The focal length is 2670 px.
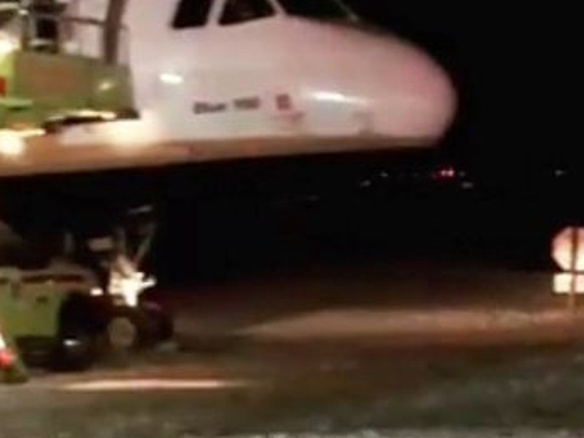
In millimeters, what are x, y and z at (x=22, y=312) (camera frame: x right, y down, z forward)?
(-2460, 852, 24381)

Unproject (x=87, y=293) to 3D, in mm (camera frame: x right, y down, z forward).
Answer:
(-1925, 701, 25092)

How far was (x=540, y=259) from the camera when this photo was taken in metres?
46.5

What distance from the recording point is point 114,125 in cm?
2698

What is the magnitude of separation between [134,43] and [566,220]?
4499cm

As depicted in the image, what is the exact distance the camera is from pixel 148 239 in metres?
30.4

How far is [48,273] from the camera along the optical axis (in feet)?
81.1

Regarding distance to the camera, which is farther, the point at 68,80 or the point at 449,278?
the point at 449,278

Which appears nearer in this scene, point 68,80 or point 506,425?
point 506,425

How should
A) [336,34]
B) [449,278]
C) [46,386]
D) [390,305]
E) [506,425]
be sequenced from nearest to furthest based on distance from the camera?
[506,425]
[46,386]
[336,34]
[390,305]
[449,278]

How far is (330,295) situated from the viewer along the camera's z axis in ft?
119

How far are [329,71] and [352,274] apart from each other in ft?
51.7

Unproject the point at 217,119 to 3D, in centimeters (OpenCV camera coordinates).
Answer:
(-74, -100, 2662)

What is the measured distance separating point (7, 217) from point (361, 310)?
15.1ft

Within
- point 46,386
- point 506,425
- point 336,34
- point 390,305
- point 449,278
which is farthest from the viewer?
point 449,278

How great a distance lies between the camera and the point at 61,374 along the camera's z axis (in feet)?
79.9

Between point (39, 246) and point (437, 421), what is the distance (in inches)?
298

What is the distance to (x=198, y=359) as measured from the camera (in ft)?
84.5

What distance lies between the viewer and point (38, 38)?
25970 millimetres

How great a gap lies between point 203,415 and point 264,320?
1124 cm

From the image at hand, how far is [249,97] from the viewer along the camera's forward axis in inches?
1045

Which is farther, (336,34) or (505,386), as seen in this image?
(336,34)

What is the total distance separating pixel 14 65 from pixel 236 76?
11.5 ft
